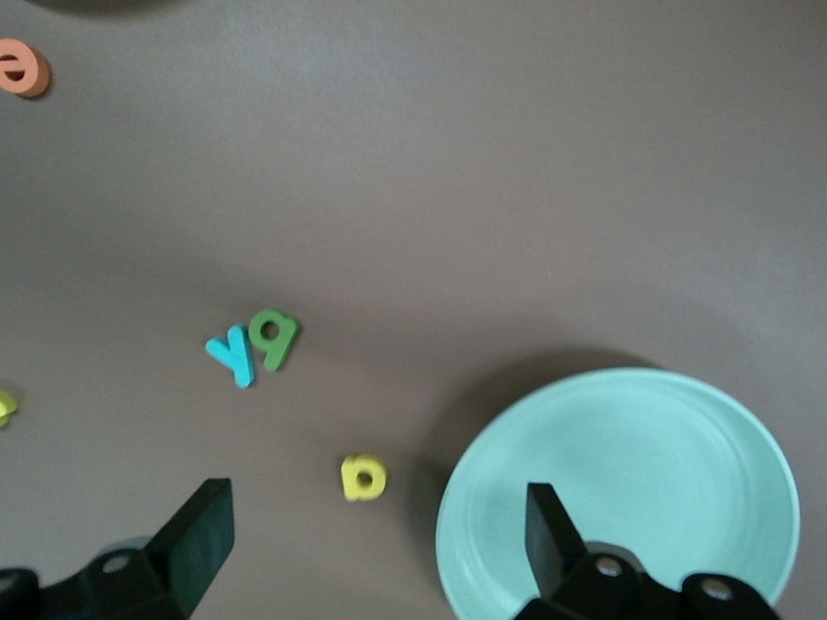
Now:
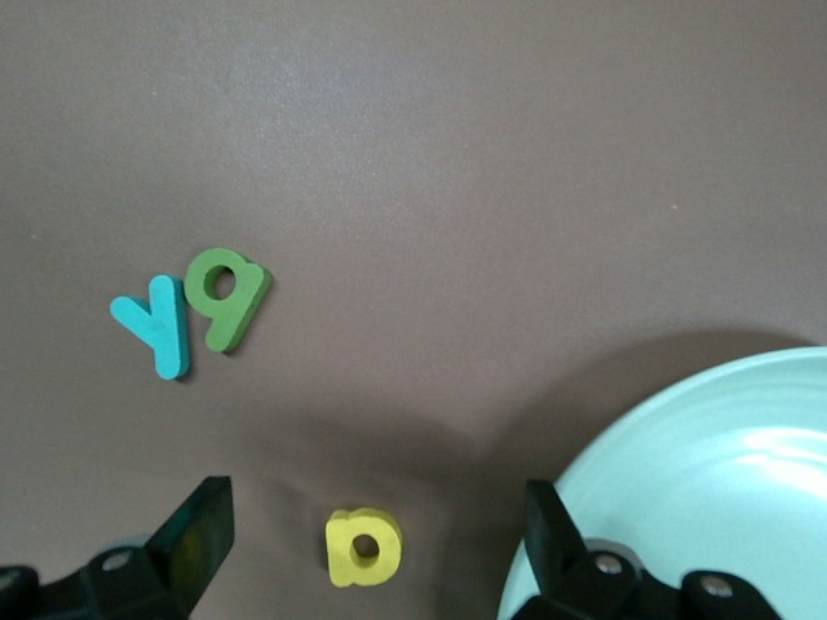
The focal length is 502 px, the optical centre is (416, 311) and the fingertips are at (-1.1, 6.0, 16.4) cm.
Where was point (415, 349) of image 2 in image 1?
[390, 364]
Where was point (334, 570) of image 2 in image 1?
[346, 490]
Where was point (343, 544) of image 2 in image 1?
[351, 476]
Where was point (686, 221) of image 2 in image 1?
[558, 283]
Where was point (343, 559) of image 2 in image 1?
[352, 485]
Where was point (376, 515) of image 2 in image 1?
[370, 459]
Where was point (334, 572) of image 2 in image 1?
[346, 492]
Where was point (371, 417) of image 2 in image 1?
[365, 403]
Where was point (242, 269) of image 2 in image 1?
[282, 322]
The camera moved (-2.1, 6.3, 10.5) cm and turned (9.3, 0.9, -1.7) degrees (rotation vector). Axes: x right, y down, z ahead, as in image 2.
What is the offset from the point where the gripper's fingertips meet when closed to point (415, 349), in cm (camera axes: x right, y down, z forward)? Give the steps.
Same point in image 1: (390, 364)
Lens distortion: small
Without the rotation = (390, 364) rotated by (-9.3, -0.9, 1.7) degrees = (378, 448)
Shift in y = 448 − 349 = 99 px
Pixels from centre = 448 − 311 = 137 px
Depth = (focal length × move down − pixels from centre × move ahead) ÷ shift = (502 × 6.3 − 137 × 10.5) ÷ 99 = (3162.6 − 1438.5) ÷ 99 = 1724.1 ÷ 99 = 17.4 cm
Right of the camera = (x − centre x) × depth ÷ focal length = (415 − 416) × 17.4 ÷ 502 = 0.0 cm
Down from the camera = (y − centre y) × depth ÷ focal length = (349 − 311) × 17.4 ÷ 502 = 1.3 cm
From the fingertips = (right, down, depth) − fingertips = (0.0, 1.3, 17.4) − (-1.1, 6.0, 16.4) = (1.1, -4.7, 1.0) cm
Is that point where the fingertips would close? no
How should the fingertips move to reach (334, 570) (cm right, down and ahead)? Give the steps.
Same point in image 1: (346, 490)
Lens distortion: small, but the shift is too small to rely on once the turn is undone
Depth ≈ 16.9 cm
Right of the camera = (x − centre x) × depth ÷ focal length = (334 − 416) × 16.9 ÷ 502 = -2.8 cm
Down from the camera = (y − centre y) × depth ÷ focal length = (570 − 311) × 16.9 ÷ 502 = 8.7 cm
From the fingertips = (right, down, depth) − fingertips = (-2.8, 8.7, 16.9) − (-1.1, 6.0, 16.4) = (-1.7, 2.7, 0.5) cm
Is that point where the fingertips would close? no
